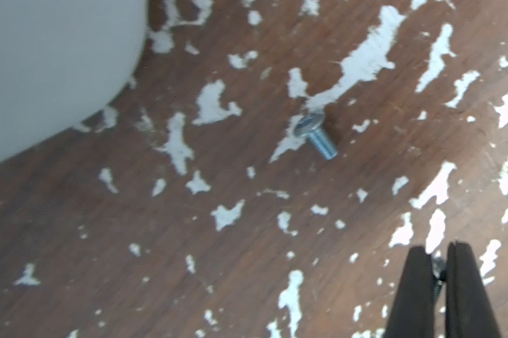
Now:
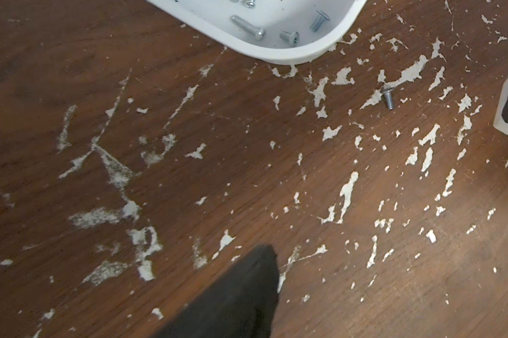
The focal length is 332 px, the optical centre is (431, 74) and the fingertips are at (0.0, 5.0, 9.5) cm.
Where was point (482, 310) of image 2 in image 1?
out of view
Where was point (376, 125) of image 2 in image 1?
[313, 186]
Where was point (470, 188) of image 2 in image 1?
out of view
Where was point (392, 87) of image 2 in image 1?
[326, 103]
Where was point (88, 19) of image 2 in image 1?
out of view
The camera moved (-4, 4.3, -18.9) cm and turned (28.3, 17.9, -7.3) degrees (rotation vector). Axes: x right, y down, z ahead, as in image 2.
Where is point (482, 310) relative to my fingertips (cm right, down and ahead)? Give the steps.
In image 1: out of view, so can't triangulate
Depth by eye ≈ 25.9 cm
Right of the camera ≈ 4.0 cm
Down from the camera ≈ 17.3 cm
Offset = (right, down, depth) − fingertips = (4.0, 17.3, 25.9) − (0.0, 5.0, 9.5) = (4.0, 12.3, 16.4) cm
If I closed now, would that point be between the fingertips? no
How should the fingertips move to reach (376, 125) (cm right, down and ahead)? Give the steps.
In image 1: (313, 186)
Lens distortion: small
Corrected for the turn = (313, 186) rotated by (-28.3, -17.9, 7.3) degrees = (42, 460)
Shift in y = 460 − 125 = 335 px
Pixels from centre = 460 − 74 = 386 px
Depth = (focal length × move down − pixels from centre × move ahead) / shift = (332 × 4.3 − 386 × (-18.9)) / 335 = (1427.6 − (-7295.4)) / 335 = 8723 / 335 = 26.0 cm
Right of the camera ≈ -4.3 cm
Down from the camera ≈ 3.7 cm
Offset = (right, down, depth) − fingertips = (-4.3, 3.7, 26.0) − (0.0, 5.0, 9.5) = (-4.3, -1.3, 16.5) cm
If I closed now, would that point be between the fingertips? no
